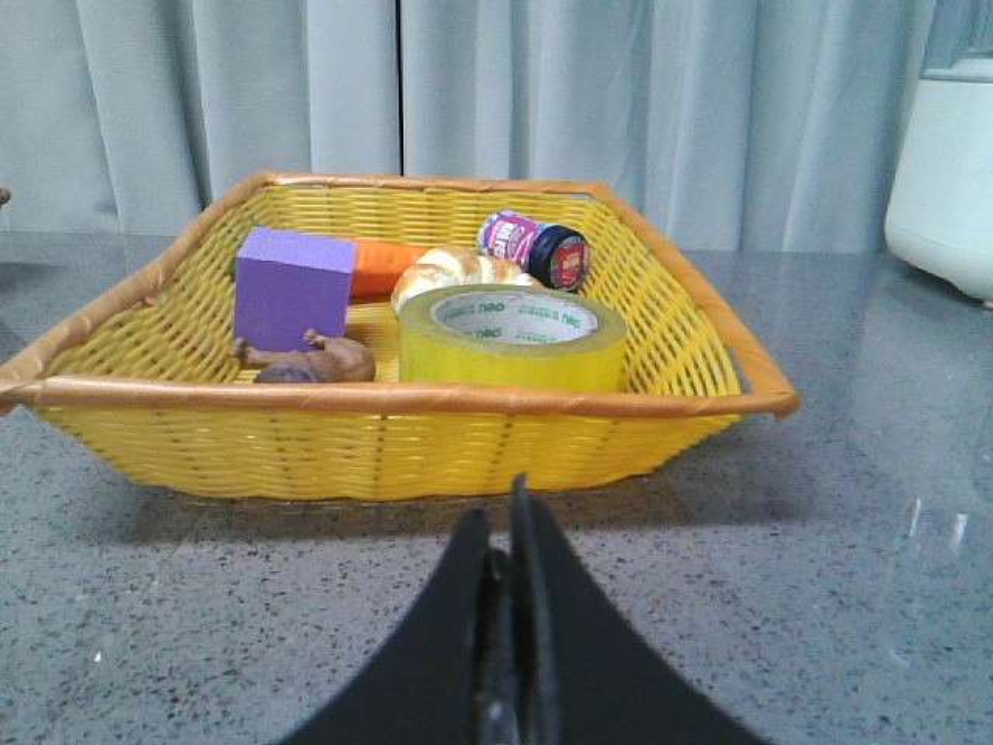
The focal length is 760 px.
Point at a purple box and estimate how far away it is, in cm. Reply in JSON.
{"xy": [292, 286], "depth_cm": 41.5}
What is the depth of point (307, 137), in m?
0.745
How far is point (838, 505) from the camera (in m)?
0.323
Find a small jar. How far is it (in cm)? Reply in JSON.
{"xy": [539, 250], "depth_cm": 53.4}
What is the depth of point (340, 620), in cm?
25.1
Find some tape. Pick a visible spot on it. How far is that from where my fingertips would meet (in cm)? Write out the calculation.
Where the fingertips would meet: at (511, 564), depth ≈ 11.7 cm
Tape: at (512, 362), depth ≈ 32.1 cm
Ahead = object depth - fingertip depth = 32.1 - 11.7 = 20.4 cm
Right of the fingertips ≈ 0.6 cm
Down from the fingertips ≈ -2.9 cm
Straight-line distance = sqrt(ahead^2 + right^2 + down^2) = sqrt(20.4^2 + 0.6^2 + (-2.9)^2) = 20.6 cm
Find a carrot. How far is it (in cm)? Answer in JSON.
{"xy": [391, 264], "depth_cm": 52.7}
